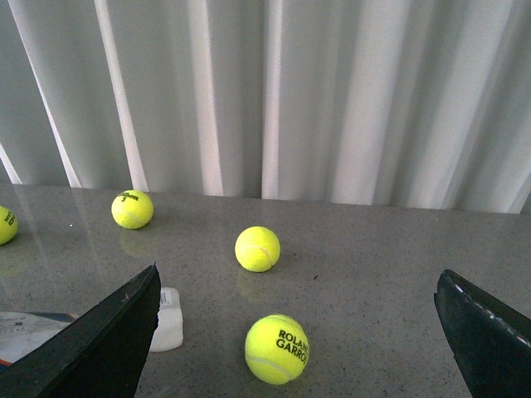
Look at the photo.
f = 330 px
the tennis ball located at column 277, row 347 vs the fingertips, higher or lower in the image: lower
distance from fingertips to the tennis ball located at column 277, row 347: 26 cm
